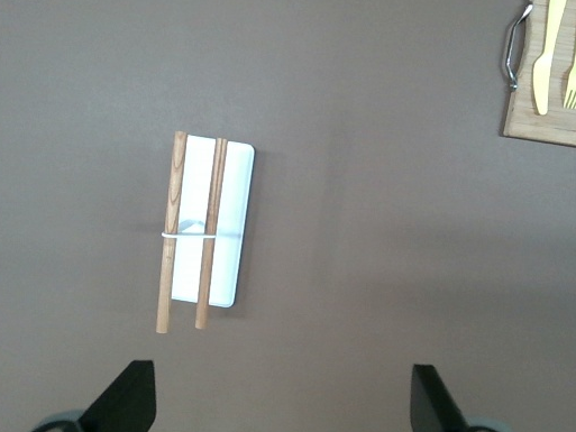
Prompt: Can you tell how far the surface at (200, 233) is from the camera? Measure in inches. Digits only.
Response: 21.0

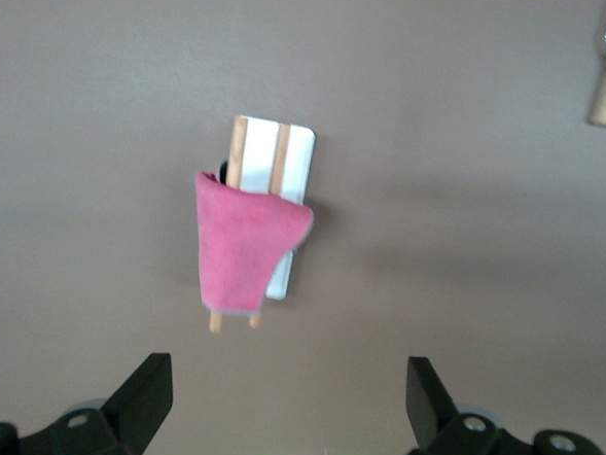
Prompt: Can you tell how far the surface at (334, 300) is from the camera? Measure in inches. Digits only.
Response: 22.5

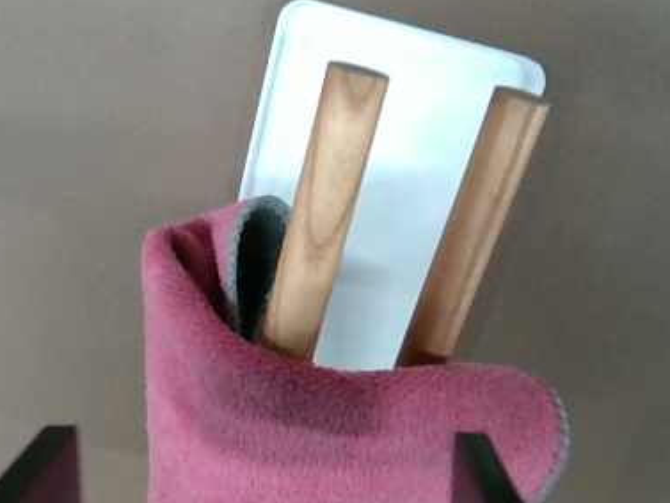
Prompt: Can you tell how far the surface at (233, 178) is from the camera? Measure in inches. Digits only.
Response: 11.7

